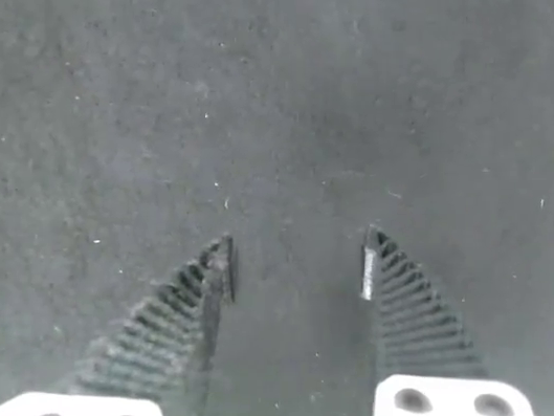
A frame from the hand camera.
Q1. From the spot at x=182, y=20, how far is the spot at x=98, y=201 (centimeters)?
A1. 6.9 centimeters.

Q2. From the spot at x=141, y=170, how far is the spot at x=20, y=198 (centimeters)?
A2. 4.2 centimeters.

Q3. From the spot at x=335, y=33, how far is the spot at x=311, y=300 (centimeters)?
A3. 9.4 centimeters.

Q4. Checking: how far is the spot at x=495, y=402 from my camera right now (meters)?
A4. 0.070 meters.

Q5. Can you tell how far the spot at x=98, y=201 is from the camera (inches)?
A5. 6.7 inches.

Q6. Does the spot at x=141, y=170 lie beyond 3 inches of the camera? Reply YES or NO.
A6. YES.

